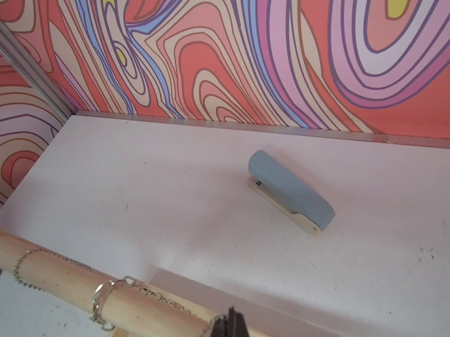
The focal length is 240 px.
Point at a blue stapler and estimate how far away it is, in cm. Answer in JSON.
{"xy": [272, 180], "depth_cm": 37.2}
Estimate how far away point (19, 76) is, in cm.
58.0
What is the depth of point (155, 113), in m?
0.612
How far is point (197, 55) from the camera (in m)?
0.454
